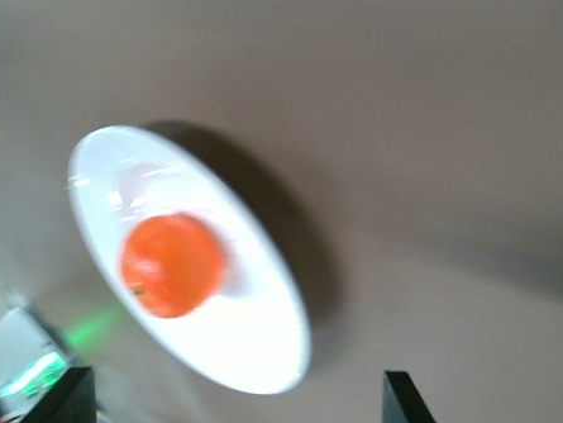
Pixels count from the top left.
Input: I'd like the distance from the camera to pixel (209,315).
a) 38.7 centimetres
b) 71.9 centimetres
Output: a) 38.7 centimetres
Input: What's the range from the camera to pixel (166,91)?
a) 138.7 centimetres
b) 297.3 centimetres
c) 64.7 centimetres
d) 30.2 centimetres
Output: d) 30.2 centimetres
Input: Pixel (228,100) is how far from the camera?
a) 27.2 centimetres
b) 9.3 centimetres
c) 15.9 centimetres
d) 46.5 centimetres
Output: a) 27.2 centimetres
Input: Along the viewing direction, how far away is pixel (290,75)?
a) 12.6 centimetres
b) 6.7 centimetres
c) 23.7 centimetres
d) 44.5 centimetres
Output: c) 23.7 centimetres
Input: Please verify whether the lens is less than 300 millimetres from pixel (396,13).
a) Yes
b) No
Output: a) Yes
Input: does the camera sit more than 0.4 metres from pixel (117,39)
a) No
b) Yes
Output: a) No
